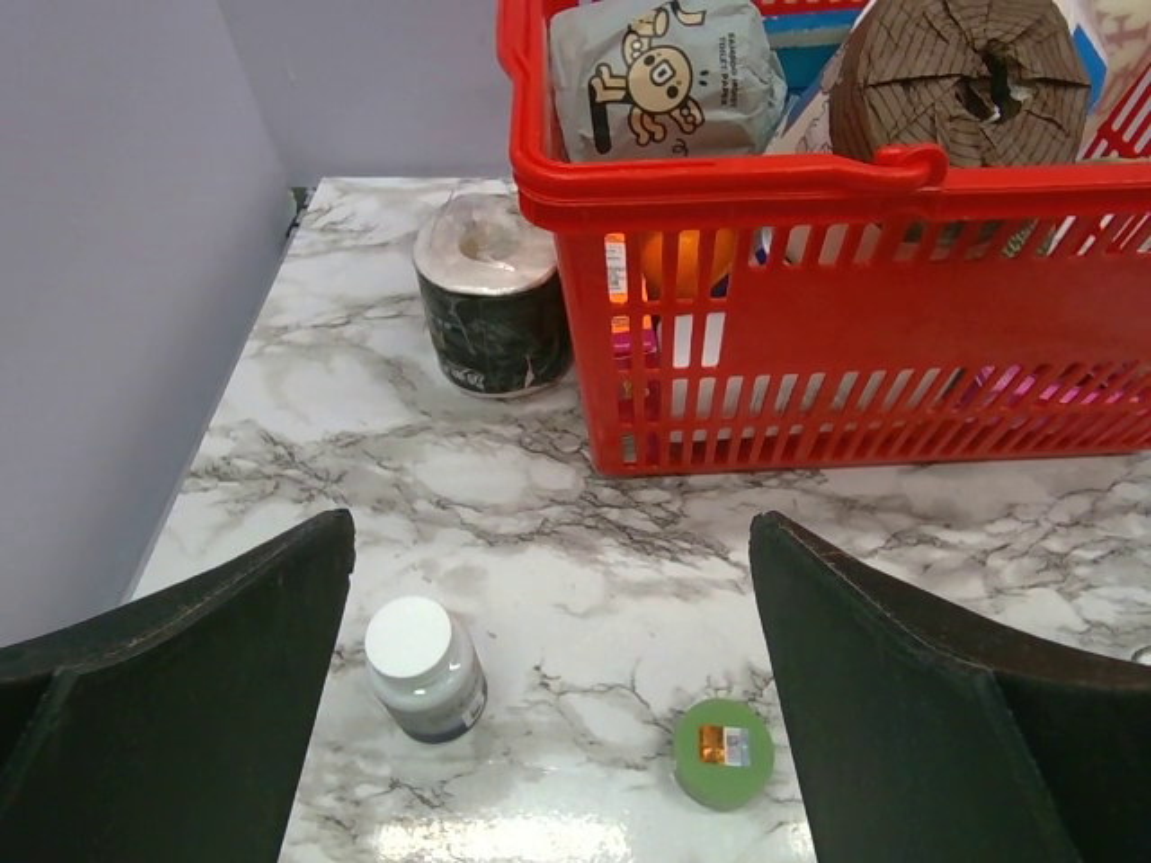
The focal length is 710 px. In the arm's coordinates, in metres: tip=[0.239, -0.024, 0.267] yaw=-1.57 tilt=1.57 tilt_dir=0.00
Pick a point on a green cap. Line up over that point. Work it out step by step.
Green cap: at (725, 750)
Where the gripper would land: (577, 807)
Error right in the image ≈ 0.074 m
Error up in the image ≈ 0.022 m
Image right, in the arm's axes = (cos(yaw), sin(yaw)) = (cos(-1.57), sin(-1.57)) = (0.001, -1.000)
Image up, in the arm's axes = (-sin(yaw), cos(yaw)) = (1.000, 0.001)
Move = error right · image right + error up · image up = 0.074 · (0.001, -1.000) + 0.022 · (1.000, 0.001) = (0.022, -0.074) m
Target = tip + move = (0.239, -0.024) + (0.022, -0.074) = (0.261, -0.098) m
Distance to move = √(0.022² + (-0.074)²) = 0.077 m
Already lined up (within 0.02 m)? 0.077 ≥ 0.02, so no
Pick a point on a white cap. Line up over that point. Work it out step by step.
White cap: at (409, 630)
Where the gripper would land: (577, 807)
Error right in the image ≈ -0.073 m
Error up in the image ≈ 0.053 m
Image right, in the arm's axes = (cos(yaw), sin(yaw)) = (cos(-1.57), sin(-1.57)) = (0.001, -1.000)
Image up, in the arm's axes = (-sin(yaw), cos(yaw)) = (1.000, 0.001)
Move = error right · image right + error up · image up = -0.073 · (0.001, -1.000) + 0.053 · (1.000, 0.001) = (0.053, 0.073) m
Target = tip + move = (0.239, -0.024) + (0.053, 0.073) = (0.292, 0.049) m
Distance to move = √(0.053² + 0.073²) = 0.090 m
Already lined up (within 0.02 m)? 0.090 ≥ 0.02, so no
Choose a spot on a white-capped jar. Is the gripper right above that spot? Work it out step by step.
White-capped jar: at (425, 673)
Where the gripper would land: (577, 807)
Error right in the image ≈ -0.063 m
Error up in the image ≈ 0.034 m
Image right, in the arm's axes = (cos(yaw), sin(yaw)) = (cos(-1.57), sin(-1.57)) = (0.001, -1.000)
Image up, in the arm's axes = (-sin(yaw), cos(yaw)) = (1.000, 0.001)
Move = error right · image right + error up · image up = -0.063 · (0.001, -1.000) + 0.034 · (1.000, 0.001) = (0.034, 0.063) m
Target = tip + move = (0.239, -0.024) + (0.034, 0.063) = (0.273, 0.039) m
Distance to move = √(0.034² + 0.063²) = 0.072 m
Lined up (within 0.02 m)? 0.072 ≥ 0.02, so no
